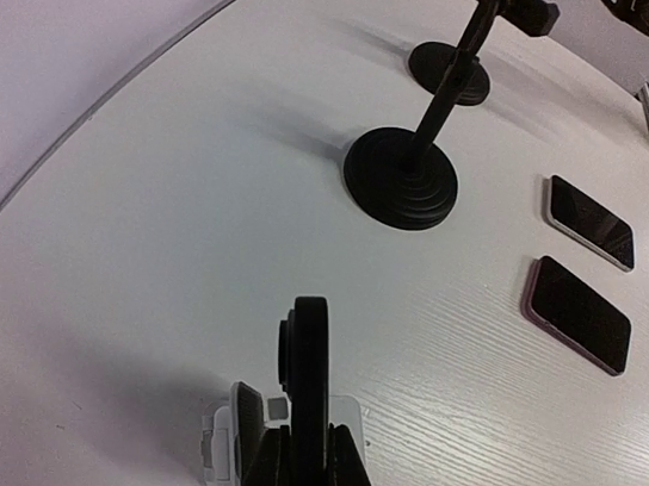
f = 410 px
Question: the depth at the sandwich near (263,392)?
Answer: This image doesn't seem to have a sandwich in it.

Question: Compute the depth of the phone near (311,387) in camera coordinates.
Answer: The depth is 8.2 cm.

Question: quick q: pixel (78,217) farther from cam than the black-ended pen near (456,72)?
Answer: There isn't a black-ended pen in this view.

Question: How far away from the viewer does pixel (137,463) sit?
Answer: About 23.4 cm from the camera.

